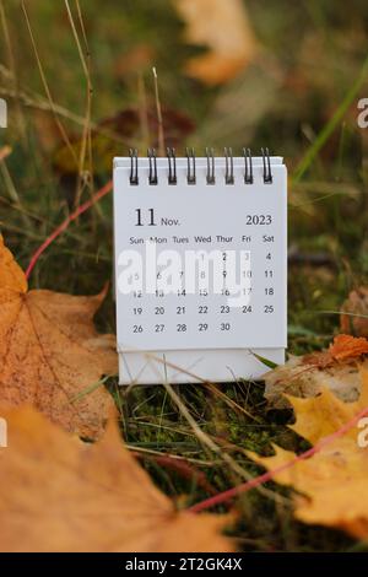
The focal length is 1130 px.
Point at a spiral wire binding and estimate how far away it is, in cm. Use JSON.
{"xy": [193, 166], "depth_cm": 50.2}
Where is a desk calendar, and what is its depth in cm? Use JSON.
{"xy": [200, 267], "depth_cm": 50.6}
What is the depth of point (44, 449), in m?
0.42
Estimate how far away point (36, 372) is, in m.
0.51
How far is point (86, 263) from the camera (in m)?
0.60
